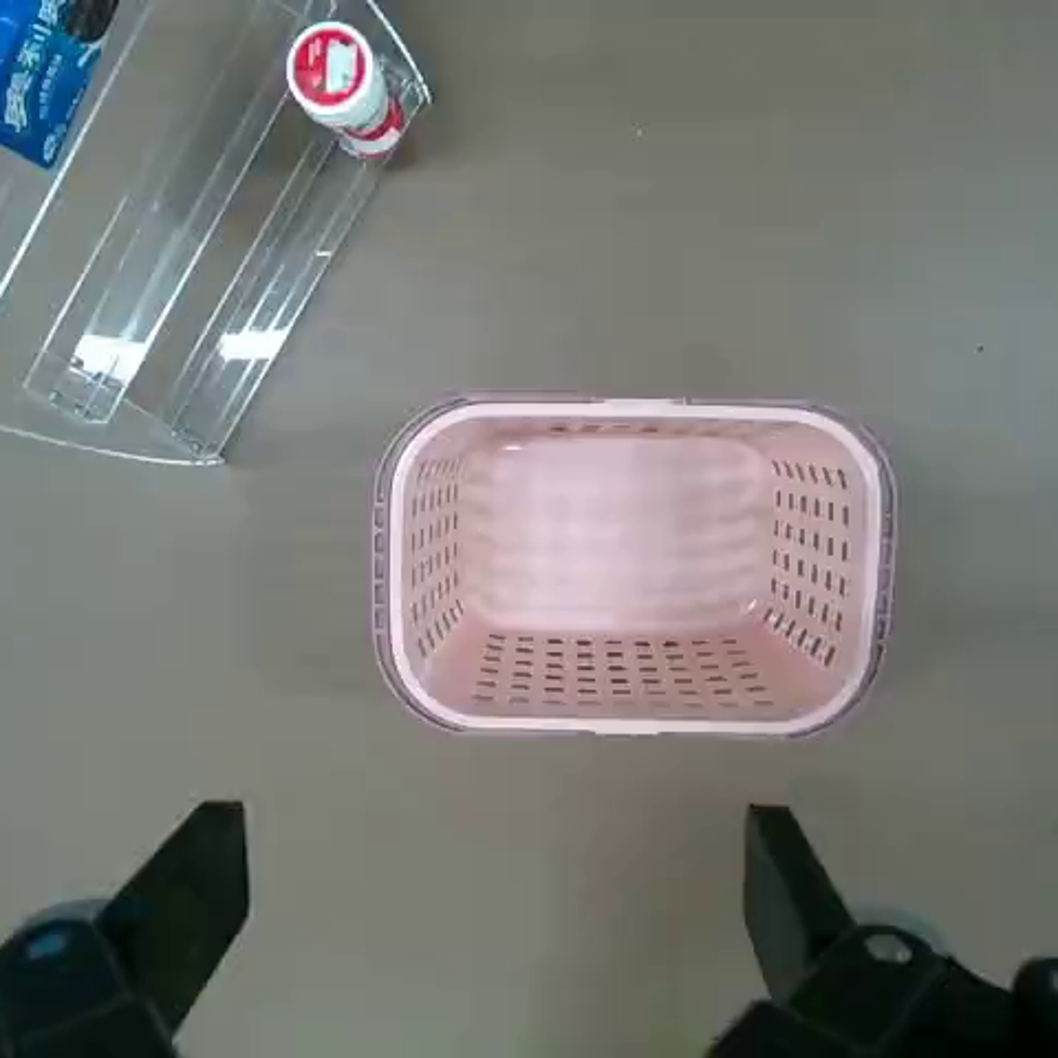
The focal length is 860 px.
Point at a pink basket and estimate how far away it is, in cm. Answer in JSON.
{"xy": [631, 574], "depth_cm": 66.7}
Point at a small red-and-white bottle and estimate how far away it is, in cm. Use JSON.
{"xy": [340, 78], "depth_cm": 51.1}
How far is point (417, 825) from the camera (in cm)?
70.4
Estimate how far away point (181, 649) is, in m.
0.685
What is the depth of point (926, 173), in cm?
62.7
